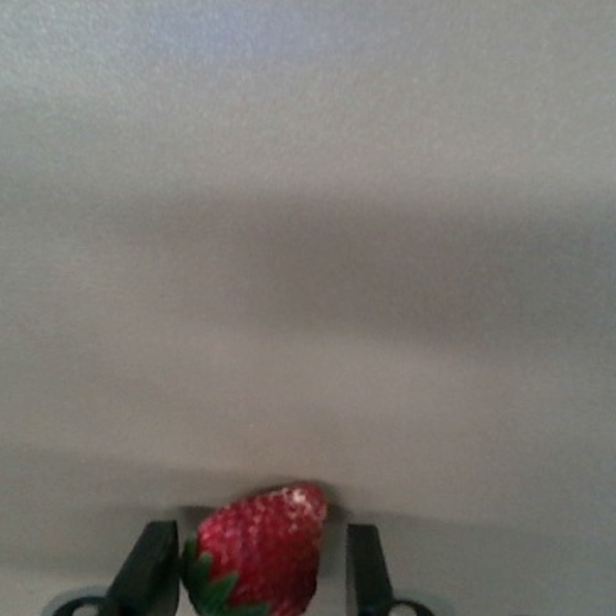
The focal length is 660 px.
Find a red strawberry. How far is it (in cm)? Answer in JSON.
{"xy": [248, 569], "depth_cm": 14.1}
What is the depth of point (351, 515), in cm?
16.2
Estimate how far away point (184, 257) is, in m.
0.14
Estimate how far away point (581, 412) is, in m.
0.15
